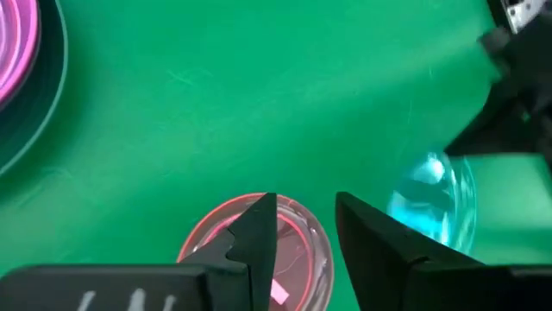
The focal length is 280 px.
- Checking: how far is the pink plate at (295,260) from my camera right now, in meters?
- 0.29 m
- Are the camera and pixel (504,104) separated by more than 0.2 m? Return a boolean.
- true
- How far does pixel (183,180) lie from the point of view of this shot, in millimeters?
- 255 mm
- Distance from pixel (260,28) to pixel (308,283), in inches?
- 11 in
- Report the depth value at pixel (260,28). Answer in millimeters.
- 298 mm
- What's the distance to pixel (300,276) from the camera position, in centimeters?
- 29 cm
